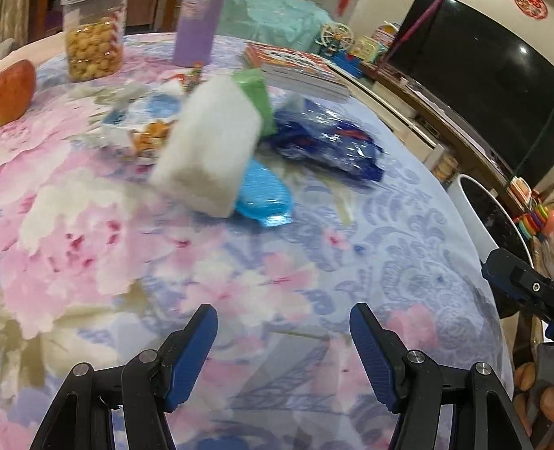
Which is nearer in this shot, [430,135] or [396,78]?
[430,135]

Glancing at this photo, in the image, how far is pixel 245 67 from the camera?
1.165ft

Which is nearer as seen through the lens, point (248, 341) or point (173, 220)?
point (248, 341)

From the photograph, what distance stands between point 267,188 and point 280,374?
11.2 centimetres

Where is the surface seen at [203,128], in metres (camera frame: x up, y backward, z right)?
(0.050, -0.119, -0.038)

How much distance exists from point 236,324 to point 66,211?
0.437 feet

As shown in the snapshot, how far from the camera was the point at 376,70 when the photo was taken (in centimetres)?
123.0

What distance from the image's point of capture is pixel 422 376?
58mm

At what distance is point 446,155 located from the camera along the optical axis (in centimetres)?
107.6

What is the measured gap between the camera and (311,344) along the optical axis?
4.74 inches

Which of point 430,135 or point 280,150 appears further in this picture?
point 430,135

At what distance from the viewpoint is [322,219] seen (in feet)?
0.590

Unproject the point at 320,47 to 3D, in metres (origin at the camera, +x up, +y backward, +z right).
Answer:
(1.366, -1.554, 0.324)

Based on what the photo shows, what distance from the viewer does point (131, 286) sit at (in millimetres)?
113

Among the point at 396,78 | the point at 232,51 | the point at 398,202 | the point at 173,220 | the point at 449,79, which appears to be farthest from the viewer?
the point at 396,78

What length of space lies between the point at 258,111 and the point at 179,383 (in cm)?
17.4

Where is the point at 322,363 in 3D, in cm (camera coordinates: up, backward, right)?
(-7.1, -11.4, 2.4)

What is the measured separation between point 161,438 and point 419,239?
236 mm

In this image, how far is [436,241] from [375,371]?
189 mm

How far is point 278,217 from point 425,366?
117mm

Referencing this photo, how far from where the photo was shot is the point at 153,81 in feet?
0.846

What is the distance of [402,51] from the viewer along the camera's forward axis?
1.140 meters

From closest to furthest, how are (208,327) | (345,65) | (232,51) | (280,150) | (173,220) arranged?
(208,327) → (173,220) → (280,150) → (232,51) → (345,65)
